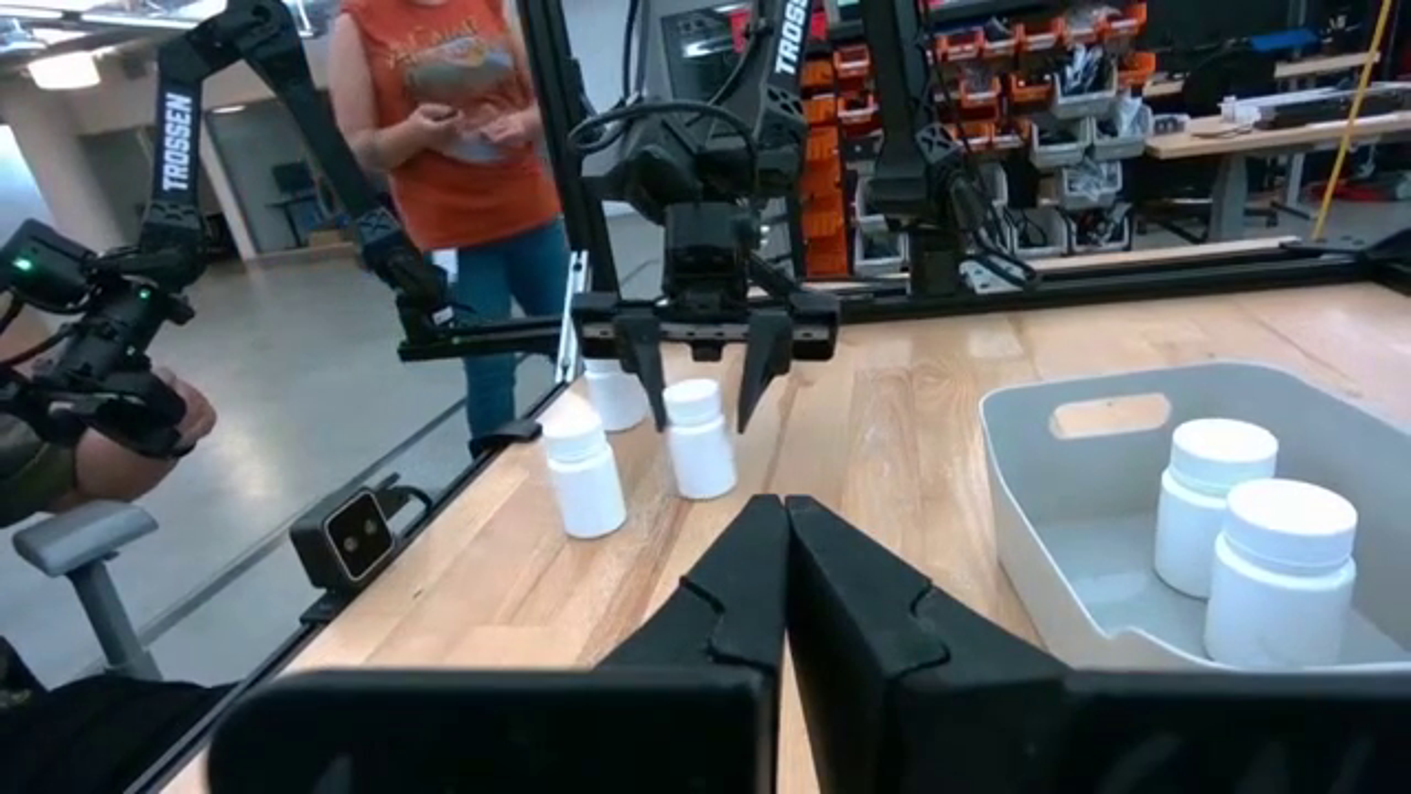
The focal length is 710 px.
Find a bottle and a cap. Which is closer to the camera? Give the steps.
Bottle: pixel (697, 442), depth ≈ 44.4 cm
Cap: pixel (1290, 521), depth ≈ 24.1 cm
Compare the depths: 24.1 < 44.4
Answer: cap
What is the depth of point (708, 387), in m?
0.451
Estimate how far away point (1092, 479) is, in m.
0.358
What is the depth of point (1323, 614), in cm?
23.7
